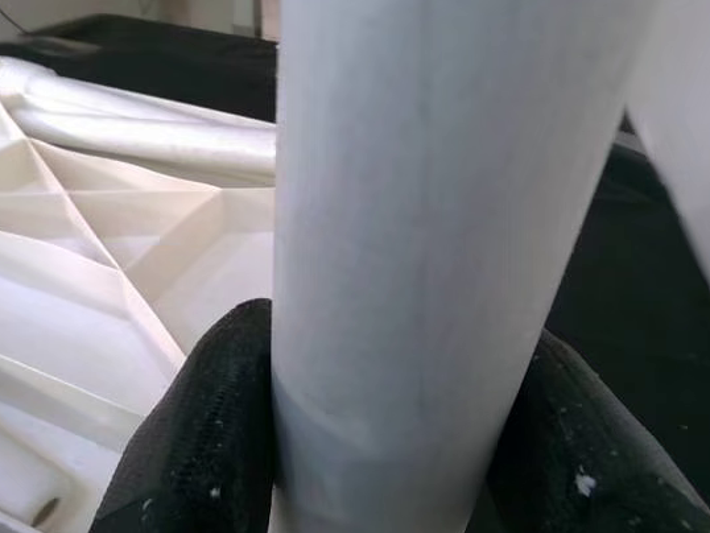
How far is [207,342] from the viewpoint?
76 millimetres

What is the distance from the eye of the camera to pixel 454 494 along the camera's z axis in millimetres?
70

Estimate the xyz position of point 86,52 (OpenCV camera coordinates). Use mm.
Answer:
(-392, -313, 759)

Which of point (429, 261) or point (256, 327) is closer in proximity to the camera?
point (429, 261)

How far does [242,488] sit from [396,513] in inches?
0.82

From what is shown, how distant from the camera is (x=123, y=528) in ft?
0.177

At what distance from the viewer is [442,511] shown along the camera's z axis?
0.071 meters

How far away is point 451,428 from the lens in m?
0.062

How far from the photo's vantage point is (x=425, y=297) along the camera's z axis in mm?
53

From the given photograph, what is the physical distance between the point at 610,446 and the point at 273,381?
1.59 inches

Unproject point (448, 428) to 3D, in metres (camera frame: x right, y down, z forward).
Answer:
(0.010, 0.018, 0.061)

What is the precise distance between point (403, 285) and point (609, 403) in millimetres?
34

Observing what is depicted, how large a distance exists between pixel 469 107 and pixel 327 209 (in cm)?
1.6

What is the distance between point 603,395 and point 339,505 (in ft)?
0.118

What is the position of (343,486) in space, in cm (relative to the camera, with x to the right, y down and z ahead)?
(-0.1, 2.7, 6.7)

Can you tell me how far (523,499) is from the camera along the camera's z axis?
0.225 feet

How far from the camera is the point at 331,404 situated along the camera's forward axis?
60mm

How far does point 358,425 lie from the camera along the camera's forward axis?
6.1 centimetres

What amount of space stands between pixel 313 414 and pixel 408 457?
0.012 metres
